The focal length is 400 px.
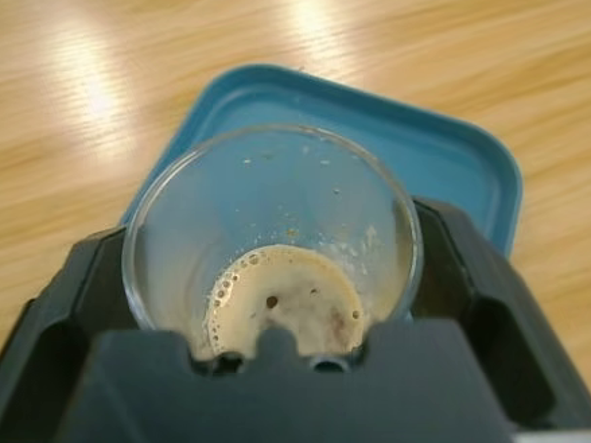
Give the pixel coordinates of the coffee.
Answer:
(286,298)

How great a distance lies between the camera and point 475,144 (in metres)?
0.218

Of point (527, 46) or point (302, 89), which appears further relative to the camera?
point (527, 46)

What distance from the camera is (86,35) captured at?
255 millimetres

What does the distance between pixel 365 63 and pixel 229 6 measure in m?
0.099

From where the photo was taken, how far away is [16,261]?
18.7 centimetres

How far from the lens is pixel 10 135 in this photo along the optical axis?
0.721 ft

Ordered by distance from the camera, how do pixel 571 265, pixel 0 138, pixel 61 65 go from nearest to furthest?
1. pixel 571 265
2. pixel 0 138
3. pixel 61 65

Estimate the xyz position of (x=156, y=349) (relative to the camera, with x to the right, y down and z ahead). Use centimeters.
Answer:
(-1.9, 1.8, 5.4)

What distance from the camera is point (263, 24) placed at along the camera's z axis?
0.262 meters

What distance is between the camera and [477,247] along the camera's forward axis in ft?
0.291

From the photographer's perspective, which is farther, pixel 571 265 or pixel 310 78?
pixel 310 78

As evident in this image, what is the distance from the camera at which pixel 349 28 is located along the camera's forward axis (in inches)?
10.30

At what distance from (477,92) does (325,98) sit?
3.43 inches

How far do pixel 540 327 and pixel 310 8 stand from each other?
10.01 inches

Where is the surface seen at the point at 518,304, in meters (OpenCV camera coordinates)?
(0.040, 0.015, 0.075)

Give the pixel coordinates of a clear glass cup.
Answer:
(272, 237)

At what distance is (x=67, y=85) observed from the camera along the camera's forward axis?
0.237 m

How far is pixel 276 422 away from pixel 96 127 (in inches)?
8.81
